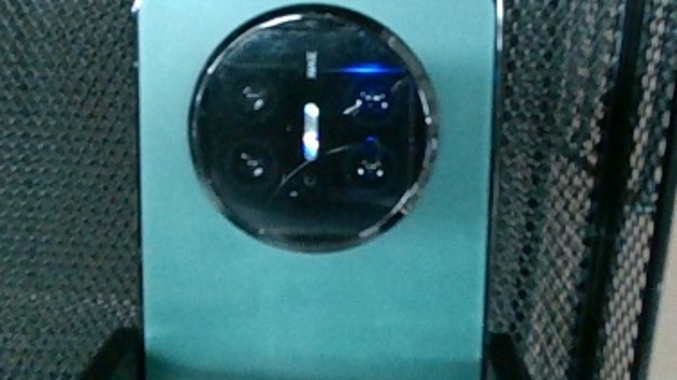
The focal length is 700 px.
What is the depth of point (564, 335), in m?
0.189
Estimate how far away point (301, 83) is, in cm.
13.2
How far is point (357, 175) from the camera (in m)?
0.134
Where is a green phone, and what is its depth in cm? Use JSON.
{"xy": [317, 114], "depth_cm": 13.3}
